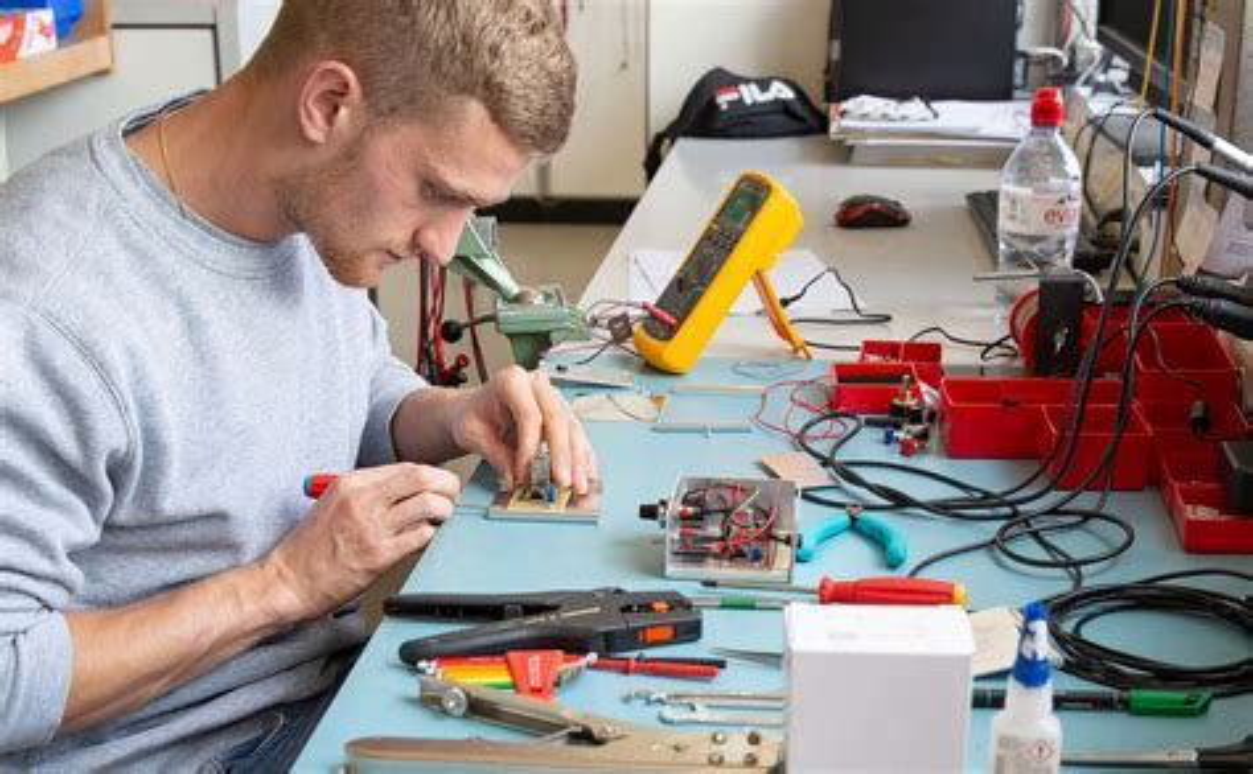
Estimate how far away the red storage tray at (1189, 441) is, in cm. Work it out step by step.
Endpoints: (1146, 422), (1244, 422)
Real size ~ 9.4 cm
Size in the image = 1244 - 1146 = 98 px
Focal length ~ 1640 px
Depth = focal length * real size / size in the image = 1640 * 9.4 / 98 = 157.3 cm
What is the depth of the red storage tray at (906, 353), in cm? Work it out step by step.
Endpoints: (861, 342), (942, 370)
Real size ~ 9.4 cm
Size in the image = sqrt((942 - 861)**2 + (370 - 342)**2) = 86 px
Depth = focal length * real size / size in the image = 1640 * 9.4 / 86 = 179.3 cm
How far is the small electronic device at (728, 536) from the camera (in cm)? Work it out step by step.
Endpoints: (638, 516), (797, 520)
Real size ~ 13.1 cm
Size in the image = sqrt((797 - 638)**2 + (520 - 516)**2) = 159 px
Depth = focal length * real size / size in the image = 1640 * 13.1 / 159 = 135.1 cm
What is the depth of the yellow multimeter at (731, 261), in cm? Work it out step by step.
Endpoints: (767, 175), (649, 366)
Real size ~ 25.3 cm
Size in the image = sqrt((767 - 649)**2 + (366 - 175)**2) = 225 px
Depth = focal length * real size / size in the image = 1640 * 25.3 / 225 = 184.4 cm
